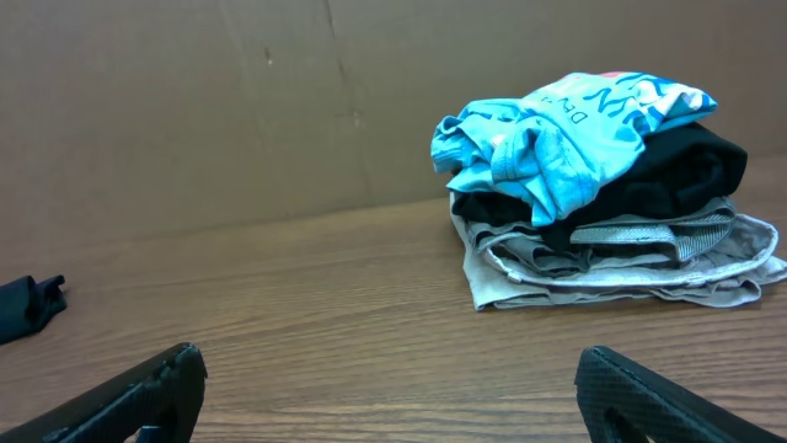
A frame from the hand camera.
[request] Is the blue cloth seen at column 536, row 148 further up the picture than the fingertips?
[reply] Yes.
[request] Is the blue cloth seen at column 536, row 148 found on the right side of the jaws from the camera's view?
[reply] Yes.
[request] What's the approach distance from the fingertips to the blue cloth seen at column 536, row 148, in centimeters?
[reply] 25.1 cm.
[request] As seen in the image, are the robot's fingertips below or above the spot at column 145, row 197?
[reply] Below.
